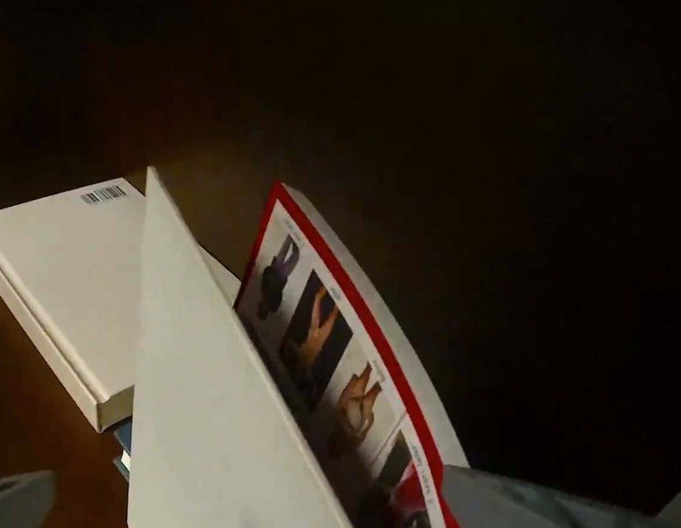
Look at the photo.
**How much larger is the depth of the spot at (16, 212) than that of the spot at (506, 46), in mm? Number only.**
206

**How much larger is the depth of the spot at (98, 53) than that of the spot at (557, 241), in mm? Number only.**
230

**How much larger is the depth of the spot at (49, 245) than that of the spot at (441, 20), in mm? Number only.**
164

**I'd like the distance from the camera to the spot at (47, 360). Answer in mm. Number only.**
390

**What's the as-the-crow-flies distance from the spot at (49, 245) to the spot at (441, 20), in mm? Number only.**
342

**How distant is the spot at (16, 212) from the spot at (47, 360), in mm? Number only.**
158

